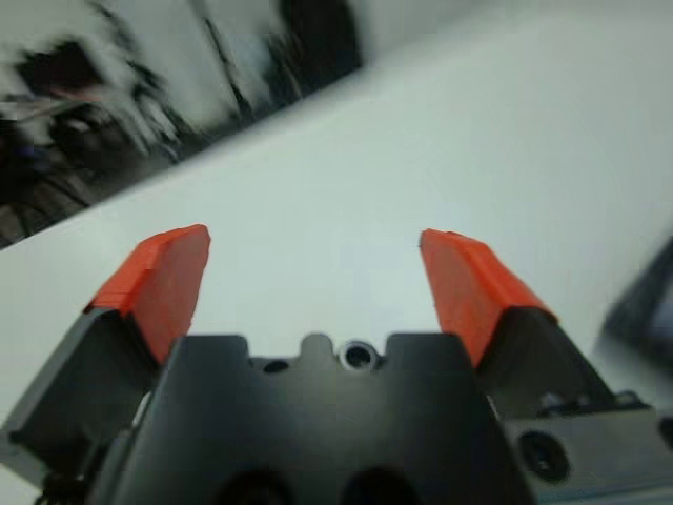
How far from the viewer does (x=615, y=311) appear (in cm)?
17.2

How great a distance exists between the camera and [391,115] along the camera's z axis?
0.532 meters

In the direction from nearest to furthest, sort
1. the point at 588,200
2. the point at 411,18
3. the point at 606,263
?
the point at 606,263, the point at 588,200, the point at 411,18

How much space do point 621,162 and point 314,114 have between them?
0.521 meters

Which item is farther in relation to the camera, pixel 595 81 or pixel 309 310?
pixel 595 81

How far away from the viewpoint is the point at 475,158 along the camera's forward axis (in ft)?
1.170

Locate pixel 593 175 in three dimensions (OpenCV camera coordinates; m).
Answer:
(0.252, -0.081, 0.283)

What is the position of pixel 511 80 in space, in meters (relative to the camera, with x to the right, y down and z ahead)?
(0.308, -0.290, 0.495)

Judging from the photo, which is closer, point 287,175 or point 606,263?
point 606,263

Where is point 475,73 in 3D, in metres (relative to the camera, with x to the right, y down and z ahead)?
(0.287, -0.344, 0.566)

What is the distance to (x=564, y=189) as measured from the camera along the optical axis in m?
0.279

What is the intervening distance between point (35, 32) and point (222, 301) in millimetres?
4076

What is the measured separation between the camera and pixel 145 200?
515 mm

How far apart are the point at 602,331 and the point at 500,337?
5.85 inches

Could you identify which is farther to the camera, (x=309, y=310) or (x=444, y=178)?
(x=444, y=178)

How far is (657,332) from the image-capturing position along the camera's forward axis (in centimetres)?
15.5

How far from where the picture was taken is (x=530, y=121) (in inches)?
15.13

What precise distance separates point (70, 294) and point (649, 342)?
481mm

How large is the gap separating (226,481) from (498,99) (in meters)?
0.570

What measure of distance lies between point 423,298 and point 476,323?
5.85 inches

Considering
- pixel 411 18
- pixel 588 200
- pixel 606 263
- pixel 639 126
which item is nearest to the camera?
pixel 606 263

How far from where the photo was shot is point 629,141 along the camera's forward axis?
0.304 m

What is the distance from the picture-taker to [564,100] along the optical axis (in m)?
0.401
